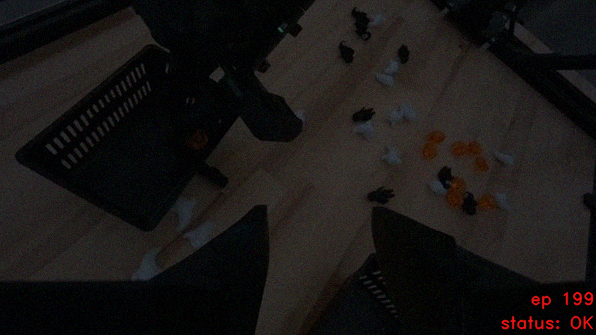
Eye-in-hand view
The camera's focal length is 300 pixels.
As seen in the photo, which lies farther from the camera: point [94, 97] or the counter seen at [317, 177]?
The counter seen at [317, 177].
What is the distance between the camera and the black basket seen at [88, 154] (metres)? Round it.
0.28 m.
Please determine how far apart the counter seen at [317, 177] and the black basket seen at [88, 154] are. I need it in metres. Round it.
0.24 m.
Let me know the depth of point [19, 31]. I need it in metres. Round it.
0.29 m.
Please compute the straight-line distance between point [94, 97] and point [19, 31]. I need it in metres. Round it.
0.13 m.
